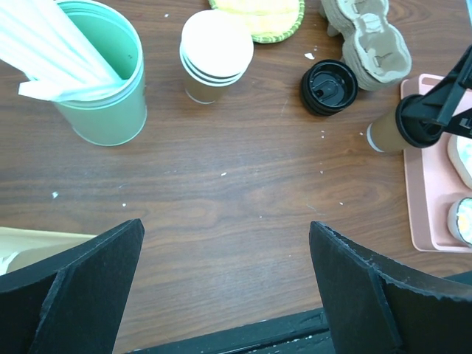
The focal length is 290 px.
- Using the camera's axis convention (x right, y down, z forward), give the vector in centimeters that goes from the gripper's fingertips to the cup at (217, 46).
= (-2.1, -18.7, 20.0)
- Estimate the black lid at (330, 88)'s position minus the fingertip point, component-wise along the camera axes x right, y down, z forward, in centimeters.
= (16.1, -18.0, 34.1)
